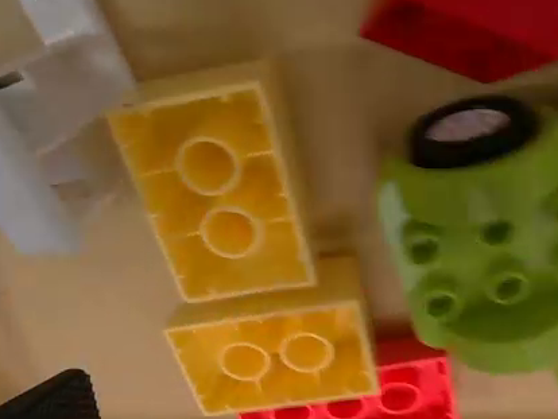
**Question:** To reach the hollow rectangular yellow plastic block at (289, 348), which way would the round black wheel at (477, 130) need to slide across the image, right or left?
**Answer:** left

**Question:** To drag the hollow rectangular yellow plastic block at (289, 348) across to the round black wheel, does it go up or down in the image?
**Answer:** up

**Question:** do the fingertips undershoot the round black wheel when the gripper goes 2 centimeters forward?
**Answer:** yes

